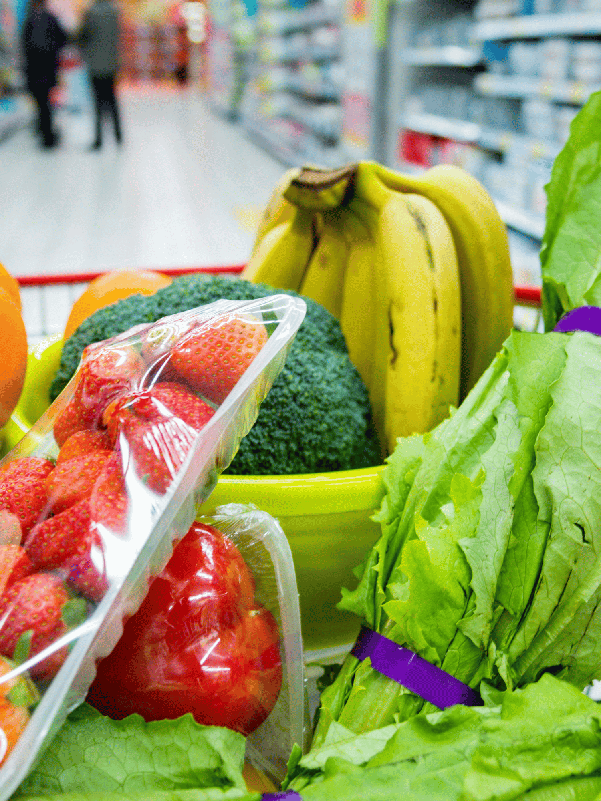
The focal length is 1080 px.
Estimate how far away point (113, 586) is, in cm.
35.1
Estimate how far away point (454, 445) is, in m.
0.434
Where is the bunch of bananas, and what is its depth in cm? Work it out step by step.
Position in the image: (396, 279)
Edge pixels: (310, 166), (473, 383)
Size in the image = √((473 - 310)² + (383 - 166)²) = 271 px
Real size ≈ 14.3 cm
Distance = focal length × real size / size in the image = 1080 × 14.3 / 271 = 57.0 cm
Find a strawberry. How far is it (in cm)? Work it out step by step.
Position in the image: (158, 429)
Edge pixels: (146, 484), (168, 383)
Size in the image = √((168 - 146)² + (484 - 383)²) = 103 px
Real size ≈ 3.6 cm
Distance = focal length × real size / size in the image = 1080 × 3.6 / 103 = 37.7 cm
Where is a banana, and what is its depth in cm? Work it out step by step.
Position in the image: (411, 311)
Edge pixels: (406, 196), (418, 431)
Size in the image = √((418 - 406)² + (431 - 196)²) = 235 px
Real size ≈ 11.9 cm
Distance = focal length × real size / size in the image = 1080 × 11.9 / 235 = 54.7 cm
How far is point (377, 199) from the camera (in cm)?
56.5
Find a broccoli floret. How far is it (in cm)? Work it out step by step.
Position in the image: (295, 398)
Edge pixels: (107, 306), (376, 439)
Size in the image = √((376 - 107)² + (439 - 306)²) = 300 px
Real size ≈ 14.2 cm
Distance = focal length × real size / size in the image = 1080 × 14.2 / 300 = 51.1 cm
